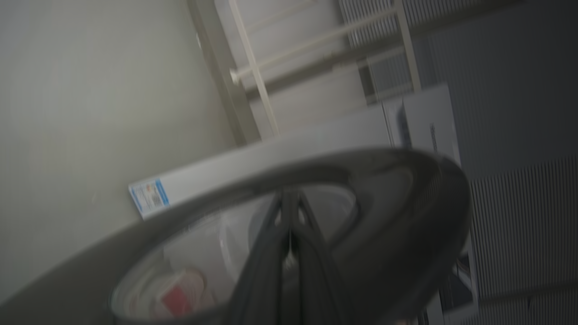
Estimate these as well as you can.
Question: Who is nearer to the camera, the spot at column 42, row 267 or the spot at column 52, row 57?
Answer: spot at column 42, row 267

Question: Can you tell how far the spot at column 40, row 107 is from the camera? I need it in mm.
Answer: 461

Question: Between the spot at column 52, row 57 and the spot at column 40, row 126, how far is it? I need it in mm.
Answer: 179

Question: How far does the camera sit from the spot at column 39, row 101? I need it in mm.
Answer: 460

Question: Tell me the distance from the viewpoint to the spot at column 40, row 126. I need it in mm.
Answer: 456

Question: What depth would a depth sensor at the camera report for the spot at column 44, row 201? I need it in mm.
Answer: 438

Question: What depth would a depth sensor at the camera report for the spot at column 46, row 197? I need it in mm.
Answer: 445

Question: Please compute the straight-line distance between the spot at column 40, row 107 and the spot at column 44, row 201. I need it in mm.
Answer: 208

